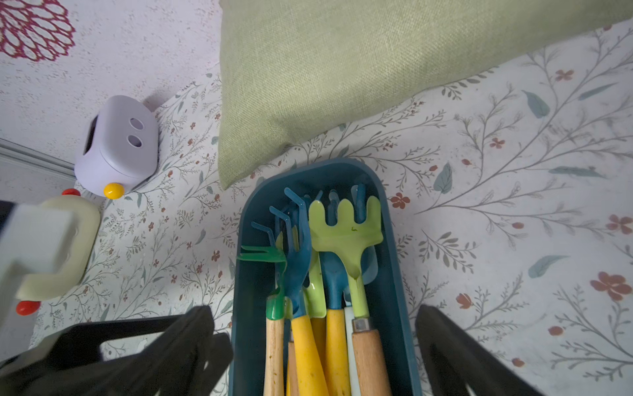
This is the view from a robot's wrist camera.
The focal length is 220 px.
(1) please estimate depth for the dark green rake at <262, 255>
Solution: 9.3 in.
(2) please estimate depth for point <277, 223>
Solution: 11.1 in.
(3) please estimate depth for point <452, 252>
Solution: 8.5 in.
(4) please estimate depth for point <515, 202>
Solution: 8.2 in.
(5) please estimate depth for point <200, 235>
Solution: 14.6 in.
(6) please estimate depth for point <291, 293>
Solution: 8.7 in.
